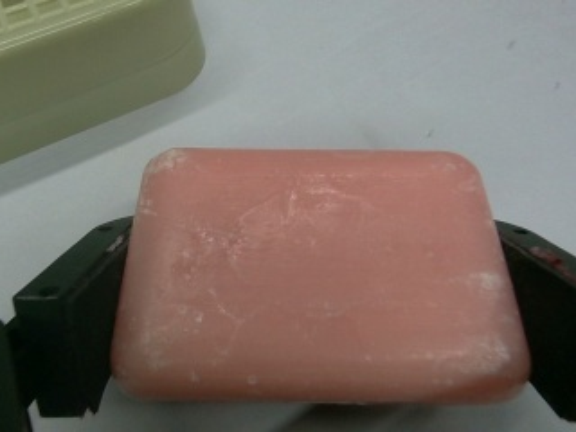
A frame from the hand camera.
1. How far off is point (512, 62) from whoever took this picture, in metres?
That's 0.143 metres.
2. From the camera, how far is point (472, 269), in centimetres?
It's about 7.3 centimetres away.
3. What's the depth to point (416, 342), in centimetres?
Depth: 6.7 centimetres.
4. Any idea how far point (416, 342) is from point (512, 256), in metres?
Best guess: 0.029 metres.
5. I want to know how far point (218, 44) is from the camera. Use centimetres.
Around 14.1 centimetres.
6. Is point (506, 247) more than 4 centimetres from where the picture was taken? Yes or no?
Yes.
